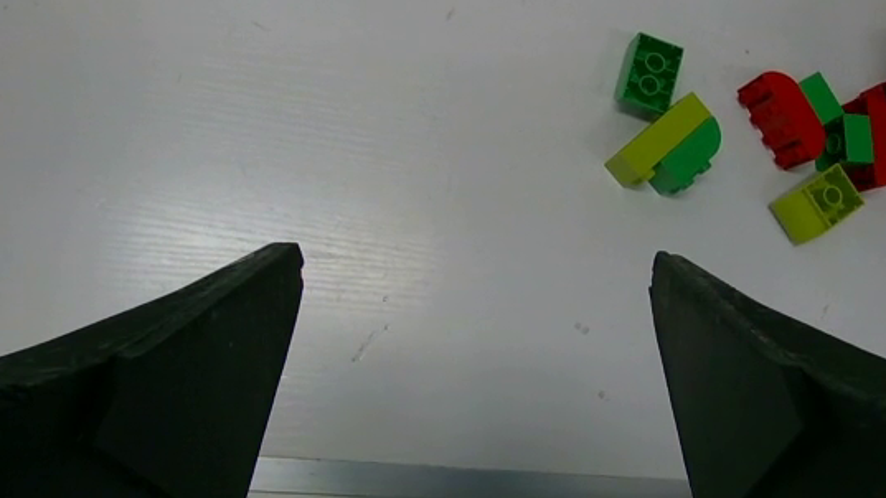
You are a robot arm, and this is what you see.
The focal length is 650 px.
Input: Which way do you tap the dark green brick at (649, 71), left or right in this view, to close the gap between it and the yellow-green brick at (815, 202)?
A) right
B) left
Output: A
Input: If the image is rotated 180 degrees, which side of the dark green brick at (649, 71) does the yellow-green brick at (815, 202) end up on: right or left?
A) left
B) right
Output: A
